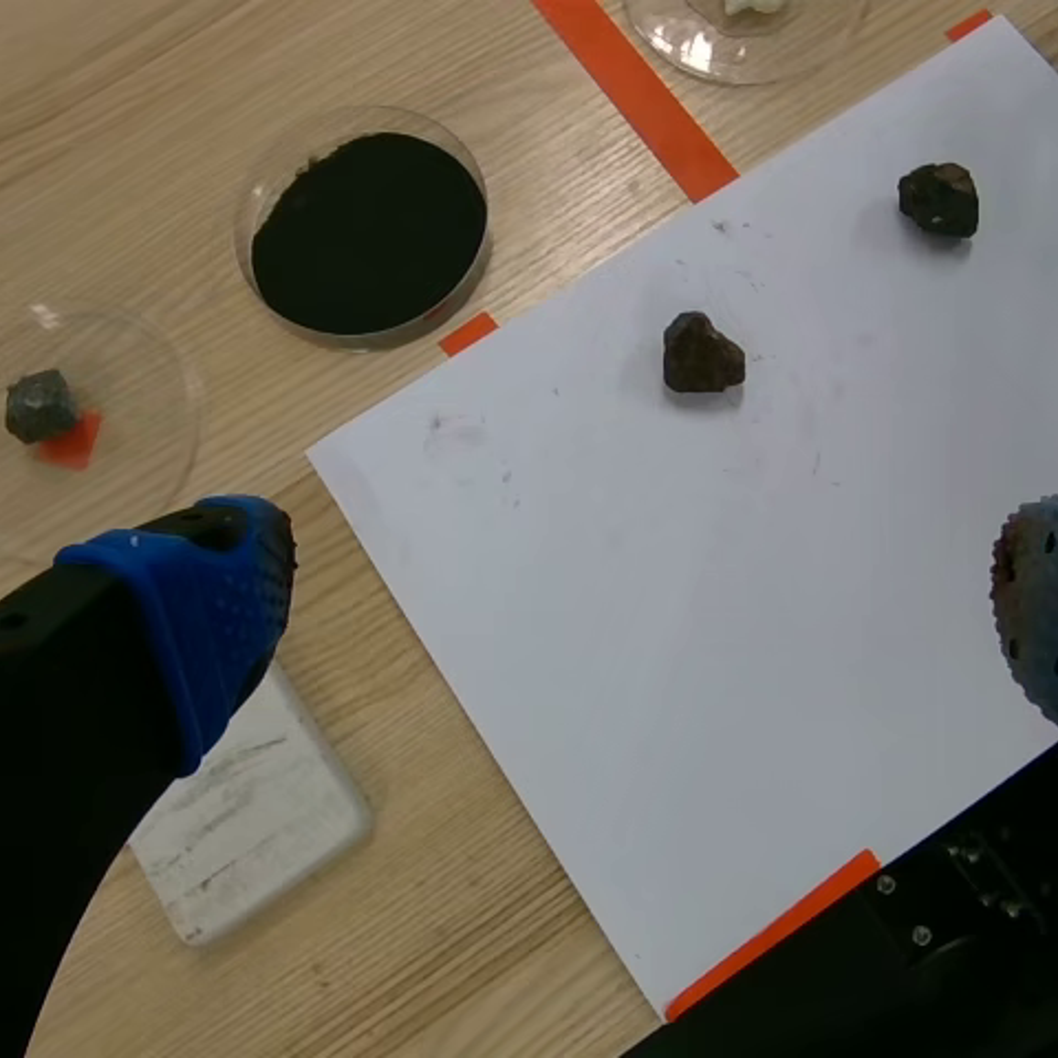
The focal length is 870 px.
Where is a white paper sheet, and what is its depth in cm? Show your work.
Location: (704, 616)
Edges: (684, 215), (1028, 759)
Size in pixels = √((1028 − 684)² + (759 − 215)²) = 644 px
True size ≈ 21.0 cm
Depth = focal length × true size ÷ size in pixels = 870 × 21.0 ÷ 644 = 28.4 cm
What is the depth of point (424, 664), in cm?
27.3
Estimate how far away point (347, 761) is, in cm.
26.7
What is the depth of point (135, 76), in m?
0.33
